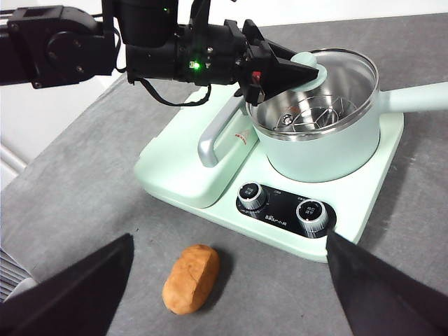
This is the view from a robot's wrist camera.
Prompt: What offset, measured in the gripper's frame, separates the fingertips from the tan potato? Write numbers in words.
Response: Left by five centimetres; down by twenty centimetres; forward by twenty-one centimetres.

